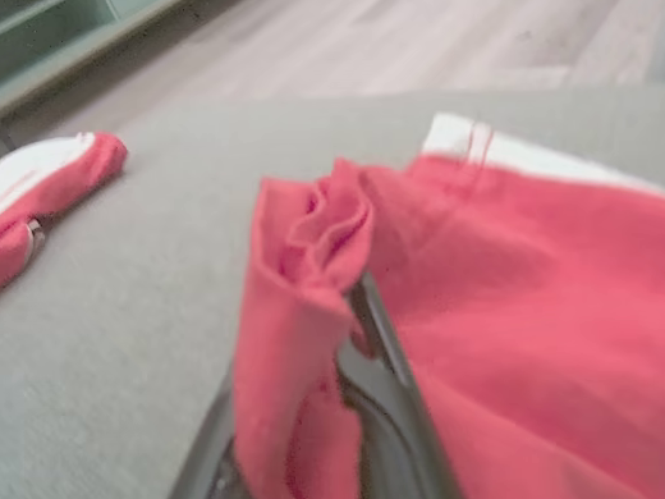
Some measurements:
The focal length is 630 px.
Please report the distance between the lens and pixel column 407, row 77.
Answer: 133.8 centimetres.
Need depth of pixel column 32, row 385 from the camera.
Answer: 27.7 centimetres.
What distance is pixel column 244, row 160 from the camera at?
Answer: 38.8 centimetres.
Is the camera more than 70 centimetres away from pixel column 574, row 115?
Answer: No.
